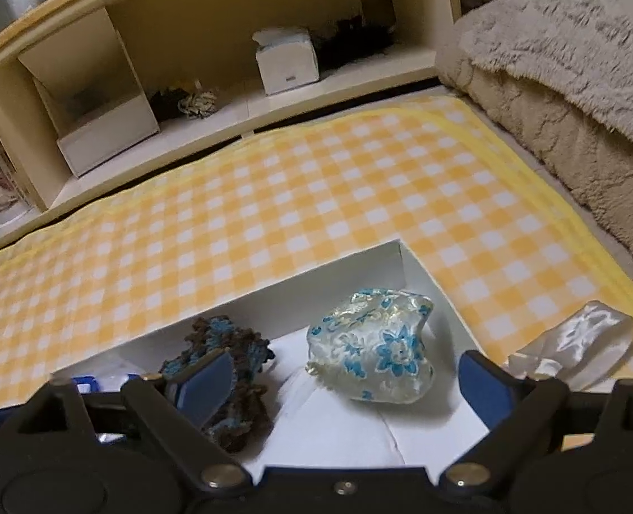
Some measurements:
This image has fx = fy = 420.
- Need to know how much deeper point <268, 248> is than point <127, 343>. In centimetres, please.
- 10.4 centimeters
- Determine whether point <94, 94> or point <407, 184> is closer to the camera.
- Point <407, 184>
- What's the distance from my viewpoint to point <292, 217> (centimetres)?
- 42.5 centimeters
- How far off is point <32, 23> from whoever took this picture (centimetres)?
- 39.8 centimeters
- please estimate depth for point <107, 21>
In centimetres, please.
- 53.1 centimeters
